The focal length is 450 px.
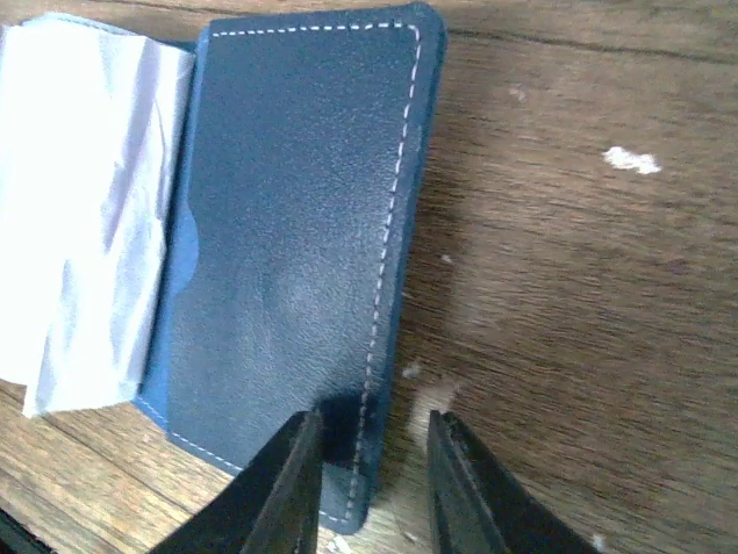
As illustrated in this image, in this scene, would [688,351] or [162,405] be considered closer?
[688,351]

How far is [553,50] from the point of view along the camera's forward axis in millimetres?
89

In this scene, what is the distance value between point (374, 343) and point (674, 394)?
5.5 cm

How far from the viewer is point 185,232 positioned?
0.115m

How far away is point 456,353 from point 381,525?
45 millimetres

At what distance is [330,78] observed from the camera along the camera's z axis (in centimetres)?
9.0

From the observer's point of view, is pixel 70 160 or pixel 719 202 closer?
pixel 719 202

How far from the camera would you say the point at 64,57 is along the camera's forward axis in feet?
0.347

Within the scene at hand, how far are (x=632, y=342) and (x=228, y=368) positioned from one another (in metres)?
0.087

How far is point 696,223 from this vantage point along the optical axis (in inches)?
3.16

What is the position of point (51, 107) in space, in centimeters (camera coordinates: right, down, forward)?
(-7.7, -4.1, 10.9)

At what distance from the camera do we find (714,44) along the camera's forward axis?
7.9 cm

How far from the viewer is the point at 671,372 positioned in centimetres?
8.2

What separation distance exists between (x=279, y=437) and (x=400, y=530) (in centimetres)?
4.4

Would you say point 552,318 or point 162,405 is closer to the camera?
point 552,318

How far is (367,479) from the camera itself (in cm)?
8.9

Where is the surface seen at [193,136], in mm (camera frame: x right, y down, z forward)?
(-43, -35, 112)

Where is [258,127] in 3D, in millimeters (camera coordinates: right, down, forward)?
(-24, -33, 99)

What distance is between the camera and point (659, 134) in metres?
0.082

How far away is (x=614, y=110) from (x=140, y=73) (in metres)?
0.104

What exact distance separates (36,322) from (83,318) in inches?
0.45
